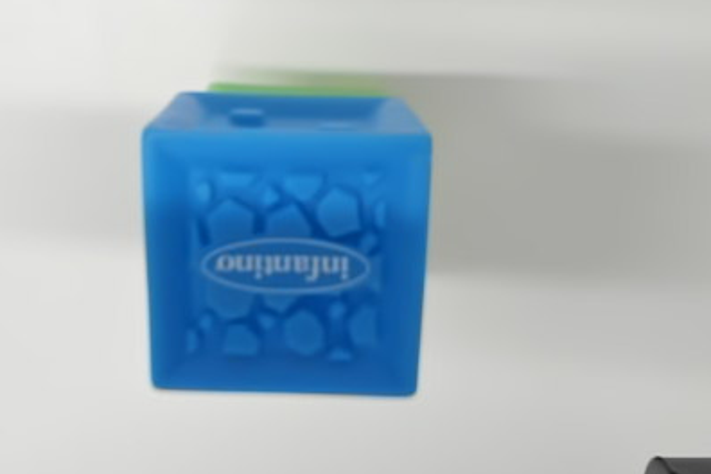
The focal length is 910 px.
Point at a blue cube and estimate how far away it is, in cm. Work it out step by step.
Position in the image: (288, 201)
Edge pixels: (146, 239), (426, 247)
Apparent size = √((426 - 146)² + (247 - 239)²) = 280 px
Physical size ≈ 5.3 cm
Depth = focal length × physical size / apparent size = 910 × 5.3 / 280 = 17.2 cm
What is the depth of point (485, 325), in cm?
28.8
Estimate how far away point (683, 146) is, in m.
0.271
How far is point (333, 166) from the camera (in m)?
0.168
